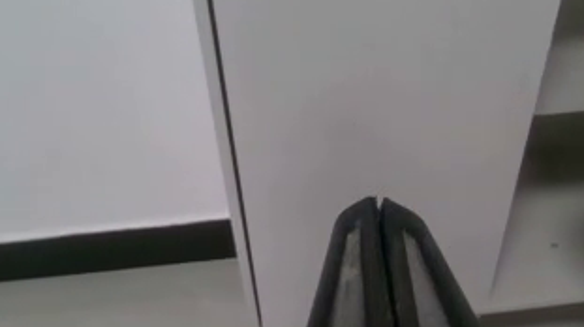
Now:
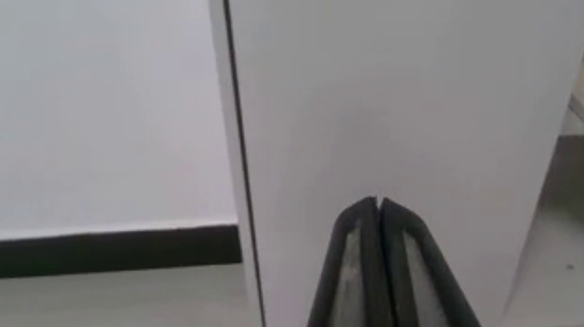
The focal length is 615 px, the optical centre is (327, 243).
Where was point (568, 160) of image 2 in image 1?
[548, 144]
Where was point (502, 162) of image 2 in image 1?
[480, 139]
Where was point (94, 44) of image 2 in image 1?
[83, 45]
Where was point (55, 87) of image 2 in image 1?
[46, 89]
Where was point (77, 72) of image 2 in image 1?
[67, 74]
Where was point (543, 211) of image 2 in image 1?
[525, 194]
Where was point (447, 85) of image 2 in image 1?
[423, 64]
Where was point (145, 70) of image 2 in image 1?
[133, 70]
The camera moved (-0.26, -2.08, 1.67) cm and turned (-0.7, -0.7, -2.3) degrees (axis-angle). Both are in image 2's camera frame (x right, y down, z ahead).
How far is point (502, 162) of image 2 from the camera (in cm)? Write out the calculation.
Same point in image 1: (480, 139)
Lens distortion: small
With the camera's turn undone = (480, 139) rotated by (0.7, 0.7, 2.3) degrees = (493, 137)
Disparity in y = 137 − 162 = -25 px
Pixels from centre = 137 − 243 = -106 px
Depth = (focal length × move down − pixels from centre × move ahead) ÷ disparity = (615 × (-2.08) − (-106) × 1.67) ÷ (-25) = (-1279.2 − (-177.02)) ÷ (-25) = -1102.18 ÷ (-25) = 44.1 cm
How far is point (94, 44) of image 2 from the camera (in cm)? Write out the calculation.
Same point in image 1: (83, 45)
Lens distortion: small
With the camera's turn undone = (83, 45) rotated by (0.7, 0.7, 2.3) degrees = (99, 28)
Disparity in y = 28 − 44 = -16 px
Pixels from centre = 28 − 243 = -215 px
Depth = (focal length × move down − pixels from centre × move ahead) ÷ disparity = (615 × (-2.08) − (-215) × 1.67) ÷ (-16) = (-1279.2 − (-359.05)) ÷ (-16) = -920.15 ÷ (-16) = 57.5 cm
